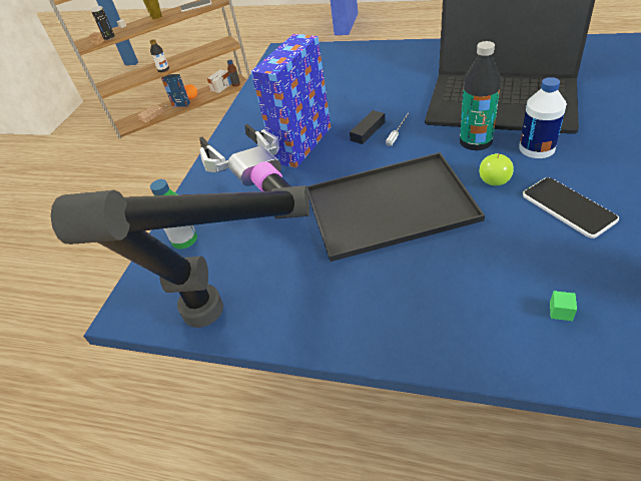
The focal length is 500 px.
Report the point-to-point distance between the bottle at (480, 100) and the box at (293, 97). Give it in centimeters. Number only. -> 36.2
Not the pixel distance, the real one: how far is the cube at (563, 306) from the block at (367, 127) (centimeters)? Number only. -> 57.5
In terms of distance from the camera, does the bottle at (480, 100) exceed the block at (367, 127)? -> No
is the cube at (563, 306) nearer to camera compared to the box at (293, 97) -> Yes
